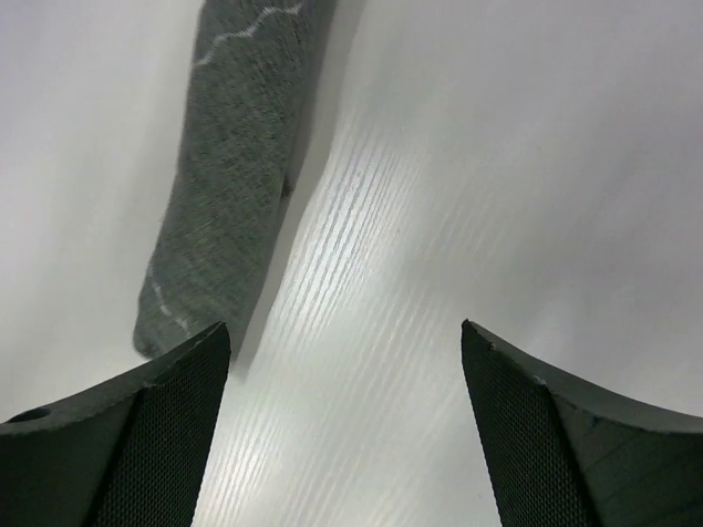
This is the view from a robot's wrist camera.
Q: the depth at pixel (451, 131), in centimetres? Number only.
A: 19.2
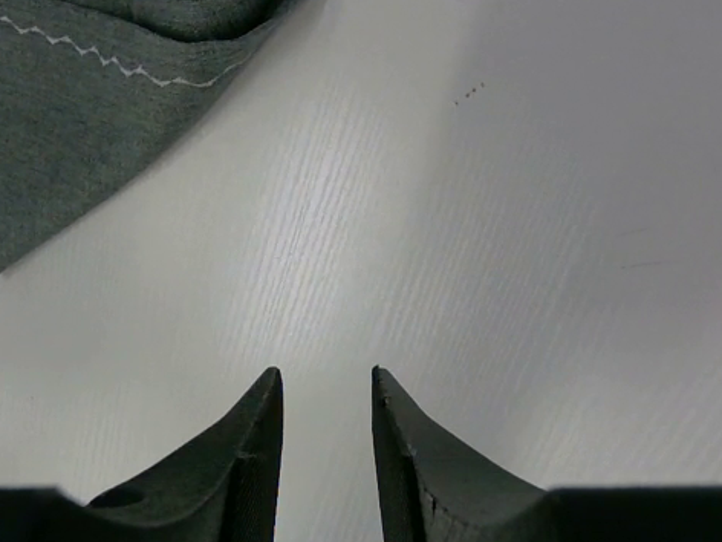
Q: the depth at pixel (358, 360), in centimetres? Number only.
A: 28.9
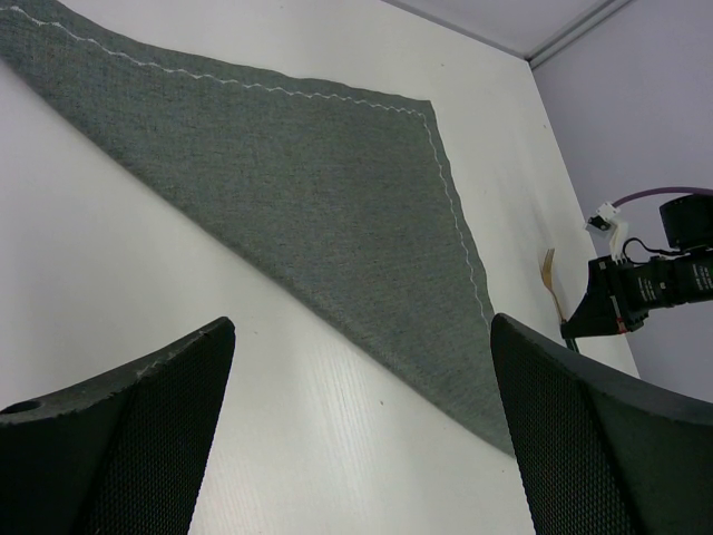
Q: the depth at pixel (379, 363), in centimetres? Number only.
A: 40.9
